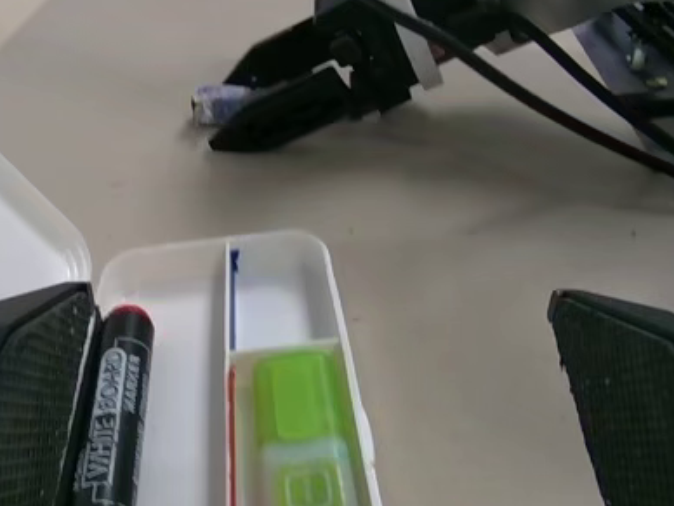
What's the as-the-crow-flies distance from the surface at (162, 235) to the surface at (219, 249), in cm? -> approximately 4.2 centimetres
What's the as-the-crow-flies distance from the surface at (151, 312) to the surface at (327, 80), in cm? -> approximately 14.1 centimetres
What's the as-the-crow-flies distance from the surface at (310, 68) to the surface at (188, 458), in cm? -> approximately 21.9 centimetres
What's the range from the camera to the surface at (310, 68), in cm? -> approximately 35.4 centimetres
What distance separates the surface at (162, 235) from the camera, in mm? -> approximately 294 millimetres
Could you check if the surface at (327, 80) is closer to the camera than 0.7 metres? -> yes
